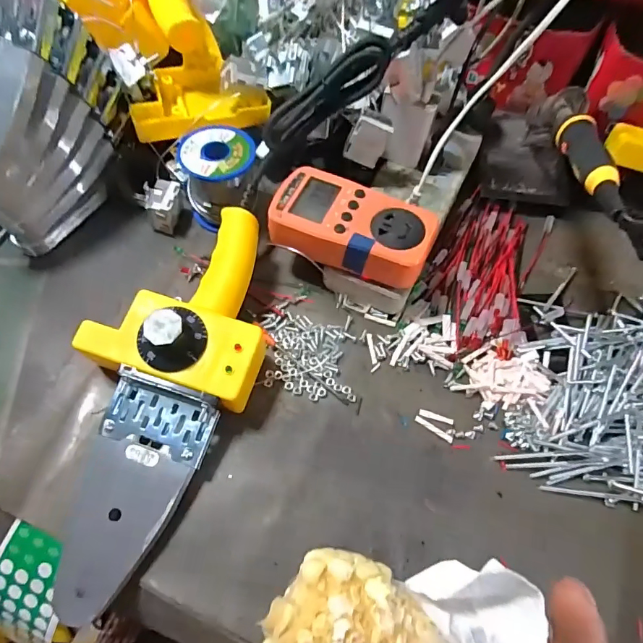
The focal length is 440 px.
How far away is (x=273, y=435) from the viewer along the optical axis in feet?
1.060

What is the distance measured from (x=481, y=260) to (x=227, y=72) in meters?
0.285

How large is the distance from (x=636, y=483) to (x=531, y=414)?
8.6cm

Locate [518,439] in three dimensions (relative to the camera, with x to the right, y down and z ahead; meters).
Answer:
(0.151, 0.093, 0.330)

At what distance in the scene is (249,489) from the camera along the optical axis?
29.8cm

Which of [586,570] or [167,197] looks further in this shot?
[167,197]

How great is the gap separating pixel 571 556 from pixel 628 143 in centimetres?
37.6

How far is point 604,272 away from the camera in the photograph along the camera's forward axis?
43.0 centimetres

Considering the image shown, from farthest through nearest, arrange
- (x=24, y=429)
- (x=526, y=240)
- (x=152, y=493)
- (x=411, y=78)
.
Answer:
(x=526, y=240) > (x=411, y=78) > (x=24, y=429) > (x=152, y=493)

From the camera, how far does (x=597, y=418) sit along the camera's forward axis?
0.335 metres

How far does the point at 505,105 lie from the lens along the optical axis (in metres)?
0.541

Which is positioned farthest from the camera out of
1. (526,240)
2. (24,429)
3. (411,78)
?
(526,240)

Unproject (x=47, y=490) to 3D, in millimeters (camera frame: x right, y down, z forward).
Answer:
(-194, 120, 287)

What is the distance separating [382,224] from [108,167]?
0.877 ft

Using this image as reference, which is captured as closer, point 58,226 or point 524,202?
point 58,226

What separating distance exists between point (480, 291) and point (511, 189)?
13.2cm

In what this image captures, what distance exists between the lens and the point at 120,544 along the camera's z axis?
0.263 meters

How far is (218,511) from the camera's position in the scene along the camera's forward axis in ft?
0.951

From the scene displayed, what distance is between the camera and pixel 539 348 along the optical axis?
36.8 cm

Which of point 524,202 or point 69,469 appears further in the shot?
point 524,202

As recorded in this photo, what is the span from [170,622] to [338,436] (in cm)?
17.0

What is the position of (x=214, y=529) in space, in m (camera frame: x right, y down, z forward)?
(-0.075, 0.146, 0.284)

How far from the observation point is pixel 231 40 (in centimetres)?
49.0
